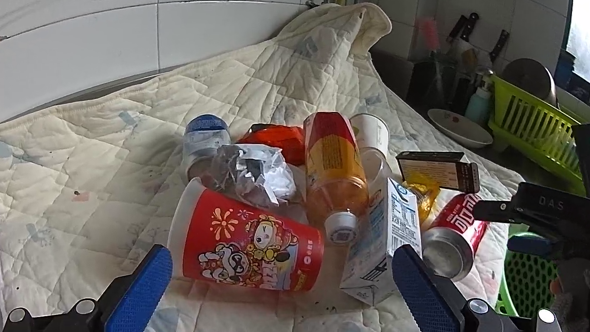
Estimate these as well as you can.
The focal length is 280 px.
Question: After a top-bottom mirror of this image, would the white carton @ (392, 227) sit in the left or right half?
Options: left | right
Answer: right

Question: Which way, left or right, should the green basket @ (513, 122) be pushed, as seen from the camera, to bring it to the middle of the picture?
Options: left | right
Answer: left

